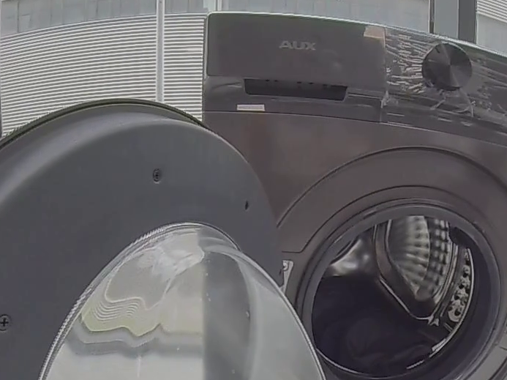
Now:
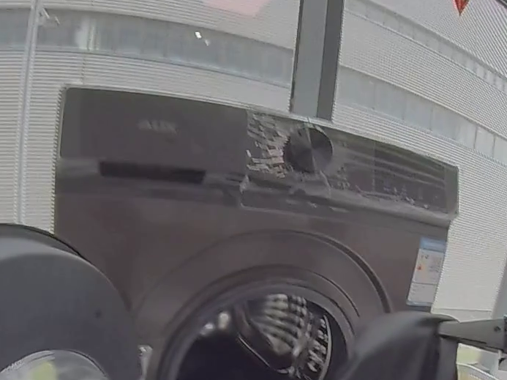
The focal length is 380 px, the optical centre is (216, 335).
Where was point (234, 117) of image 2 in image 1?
[372, 35]
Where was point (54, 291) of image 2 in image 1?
[209, 165]
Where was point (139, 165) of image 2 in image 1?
[282, 82]
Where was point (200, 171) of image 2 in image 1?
[341, 87]
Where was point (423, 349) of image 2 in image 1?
moved
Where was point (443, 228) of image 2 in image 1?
out of view
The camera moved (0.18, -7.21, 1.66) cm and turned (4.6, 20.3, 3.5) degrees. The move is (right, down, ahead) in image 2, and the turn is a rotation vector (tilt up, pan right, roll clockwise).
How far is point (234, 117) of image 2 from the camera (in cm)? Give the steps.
Same point in image 1: (372, 35)
Lens distortion: too large to triangulate
Depth ≈ 40.2 cm
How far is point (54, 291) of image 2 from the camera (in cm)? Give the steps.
Same point in image 1: (209, 165)
Lens distortion: too large to triangulate
Depth ≈ 24.0 cm
